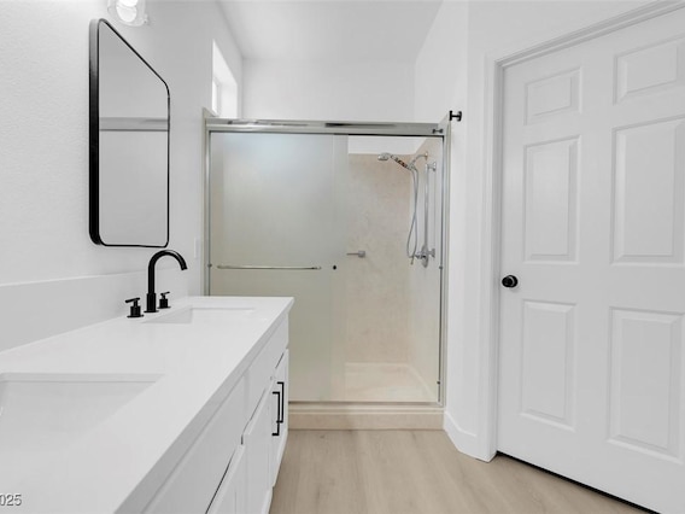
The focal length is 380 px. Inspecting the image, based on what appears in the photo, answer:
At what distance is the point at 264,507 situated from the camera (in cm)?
128

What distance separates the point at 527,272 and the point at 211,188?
1.79 meters

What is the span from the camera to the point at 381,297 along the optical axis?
3.36 meters

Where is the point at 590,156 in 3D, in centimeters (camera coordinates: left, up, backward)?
(-108, 44, -168)

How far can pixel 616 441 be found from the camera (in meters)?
1.62

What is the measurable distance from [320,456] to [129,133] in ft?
5.50

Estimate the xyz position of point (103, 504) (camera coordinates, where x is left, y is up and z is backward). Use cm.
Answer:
(21, -22, -34)

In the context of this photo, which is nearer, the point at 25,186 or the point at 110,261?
the point at 25,186

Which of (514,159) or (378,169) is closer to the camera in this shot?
(514,159)

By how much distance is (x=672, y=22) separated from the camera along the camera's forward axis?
57.6 inches

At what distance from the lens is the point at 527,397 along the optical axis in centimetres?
186

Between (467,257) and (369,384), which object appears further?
(369,384)

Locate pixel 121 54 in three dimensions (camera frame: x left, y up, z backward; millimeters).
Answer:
(745, 680, -1286)

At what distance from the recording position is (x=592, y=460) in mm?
1673

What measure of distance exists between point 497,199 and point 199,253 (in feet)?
5.37

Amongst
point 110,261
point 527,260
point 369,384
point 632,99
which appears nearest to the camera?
point 110,261

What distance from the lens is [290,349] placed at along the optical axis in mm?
2366

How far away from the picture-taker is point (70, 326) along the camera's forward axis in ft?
3.35

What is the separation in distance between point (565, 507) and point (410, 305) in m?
1.78

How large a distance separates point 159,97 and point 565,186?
71.7 inches

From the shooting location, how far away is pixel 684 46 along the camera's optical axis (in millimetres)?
1447

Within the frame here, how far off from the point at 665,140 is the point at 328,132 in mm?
1591

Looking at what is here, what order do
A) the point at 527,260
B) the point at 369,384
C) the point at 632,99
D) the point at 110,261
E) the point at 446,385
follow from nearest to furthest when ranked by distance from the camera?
the point at 110,261 → the point at 632,99 → the point at 527,260 → the point at 446,385 → the point at 369,384
